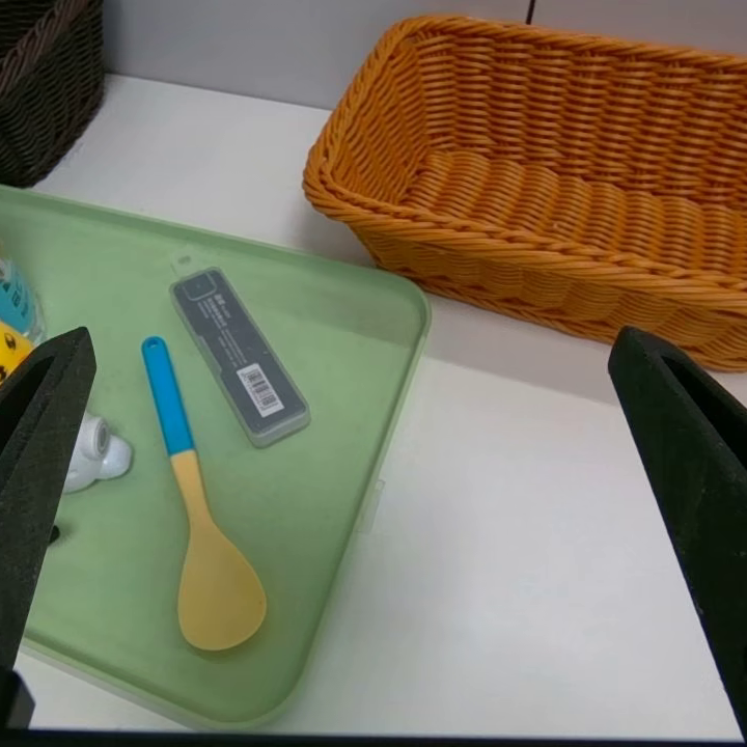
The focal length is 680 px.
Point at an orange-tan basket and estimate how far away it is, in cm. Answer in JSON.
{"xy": [602, 183], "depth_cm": 44.7}
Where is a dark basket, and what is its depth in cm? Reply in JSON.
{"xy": [2, 81], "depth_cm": 41.3}
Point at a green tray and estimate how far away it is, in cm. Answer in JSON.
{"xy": [339, 312], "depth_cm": 41.2}
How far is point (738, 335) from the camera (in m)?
0.32
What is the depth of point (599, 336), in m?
0.38
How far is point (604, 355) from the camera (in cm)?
38.4
